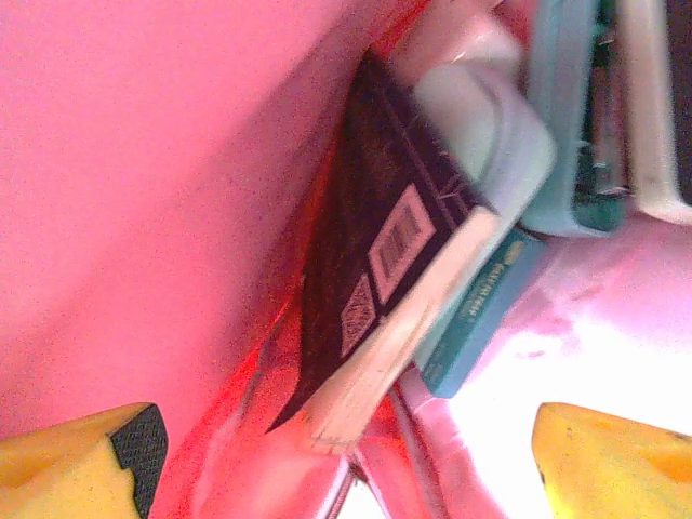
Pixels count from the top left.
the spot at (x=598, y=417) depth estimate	3.2 in
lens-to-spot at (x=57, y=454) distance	2.8 in
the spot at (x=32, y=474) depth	2.8 in
